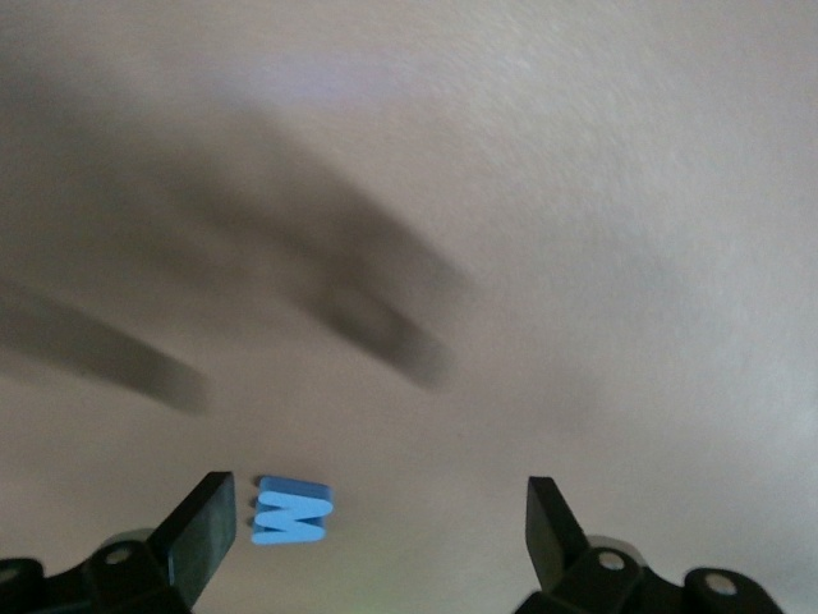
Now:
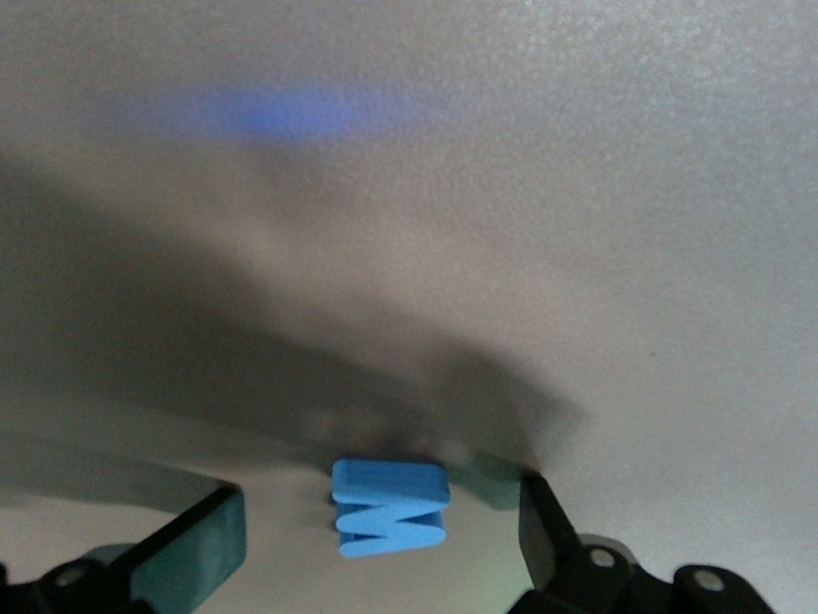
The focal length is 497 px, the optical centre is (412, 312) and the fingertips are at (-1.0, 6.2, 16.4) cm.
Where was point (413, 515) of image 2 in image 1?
[306, 517]
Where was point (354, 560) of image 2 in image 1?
[260, 547]
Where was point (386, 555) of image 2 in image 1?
[282, 545]
